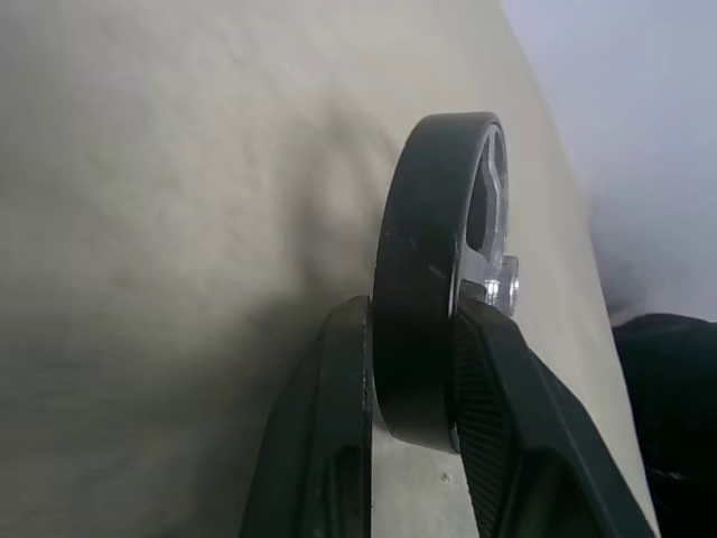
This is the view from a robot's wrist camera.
How far does the spot at pixel column 566, row 390 lie from the point of view of this shot? I need it in centimetres. No need to be exact. Write numbers in words. -> Seven centimetres.
How far does the spot at pixel column 474, row 164 lie from the point of view of this shot? I need it in centimetres. No need to be exact. Write numbers in words. -> Nine centimetres.
How far does the spot at pixel column 100, row 221 lie from the point of view of this shot? I need it in centimetres. No need to be exact. Write numbers in words. -> Seven centimetres.
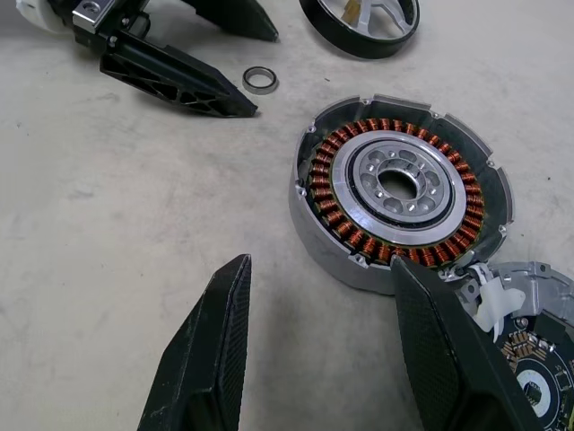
How far does the spot at pixel column 81, row 322 lie from the point of view of this shot? I need it in centimetres. No need to be exact. Write numbers in words. -> Twelve centimetres.
How far does the spot at pixel column 465, row 139 lie from the point of view of this shot? I need it in centimetres. No need to be exact. Write numbers in words. -> Sixteen centimetres.
How far does the spot at pixel column 489, row 324 lie from the point of view of this shot? I need it in centimetres. No need to be exact. Write numbers in words. -> Eleven centimetres.
